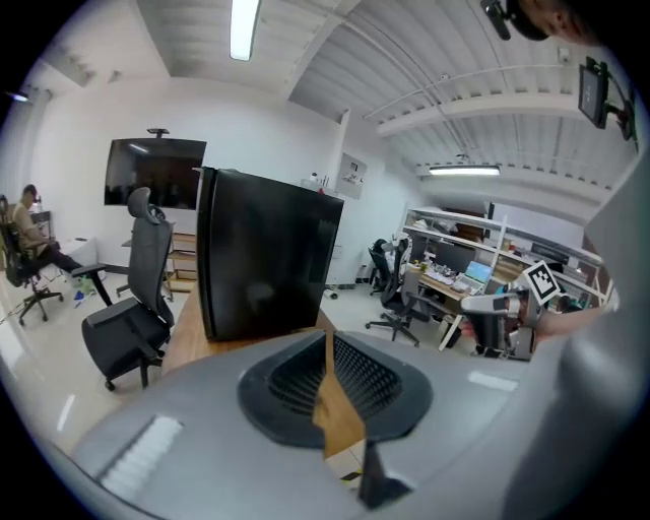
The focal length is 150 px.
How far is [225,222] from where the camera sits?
30.5 cm

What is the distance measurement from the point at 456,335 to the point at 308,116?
3565 mm

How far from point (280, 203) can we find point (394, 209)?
3.14 m

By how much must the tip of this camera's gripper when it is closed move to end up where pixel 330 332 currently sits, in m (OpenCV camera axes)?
(0.002, 0.243, 0.460)

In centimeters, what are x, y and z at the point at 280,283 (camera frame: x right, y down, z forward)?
(-13.6, 7.5, 42.6)

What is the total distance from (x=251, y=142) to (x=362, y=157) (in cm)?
161.2

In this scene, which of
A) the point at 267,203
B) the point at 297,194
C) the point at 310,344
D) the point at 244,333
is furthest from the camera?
the point at 244,333

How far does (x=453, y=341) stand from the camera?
1.49m

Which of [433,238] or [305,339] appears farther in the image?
[433,238]

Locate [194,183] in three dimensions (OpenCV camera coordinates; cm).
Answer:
(-134.0, -75.0, 115.7)

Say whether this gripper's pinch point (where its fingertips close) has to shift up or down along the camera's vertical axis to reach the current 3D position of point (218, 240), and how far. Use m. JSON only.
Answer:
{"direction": "up", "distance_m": 0.094}

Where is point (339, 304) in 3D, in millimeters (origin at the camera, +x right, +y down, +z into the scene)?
(171, 681, 2187)

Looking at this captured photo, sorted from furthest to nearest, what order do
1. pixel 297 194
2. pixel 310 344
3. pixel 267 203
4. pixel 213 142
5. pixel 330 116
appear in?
pixel 330 116 > pixel 213 142 > pixel 297 194 > pixel 267 203 > pixel 310 344

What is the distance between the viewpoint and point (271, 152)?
1.68 metres

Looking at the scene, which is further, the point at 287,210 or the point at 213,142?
the point at 213,142

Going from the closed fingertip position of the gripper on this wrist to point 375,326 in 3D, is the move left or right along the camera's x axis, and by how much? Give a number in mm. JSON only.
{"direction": "right", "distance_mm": 597}

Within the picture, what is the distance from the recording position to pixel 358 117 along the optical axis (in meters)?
1.88

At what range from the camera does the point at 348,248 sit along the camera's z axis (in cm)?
251.5

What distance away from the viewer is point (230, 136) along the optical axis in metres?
1.38

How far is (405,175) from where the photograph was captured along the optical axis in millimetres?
2913

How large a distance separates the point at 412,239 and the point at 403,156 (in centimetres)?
183.7

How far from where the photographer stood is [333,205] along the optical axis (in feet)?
1.41

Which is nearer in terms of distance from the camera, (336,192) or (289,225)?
(289,225)

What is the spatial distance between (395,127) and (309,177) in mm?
1544

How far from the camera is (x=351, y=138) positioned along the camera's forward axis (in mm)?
1952

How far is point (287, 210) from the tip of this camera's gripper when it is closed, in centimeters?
32.9

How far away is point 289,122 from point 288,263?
227.0 centimetres
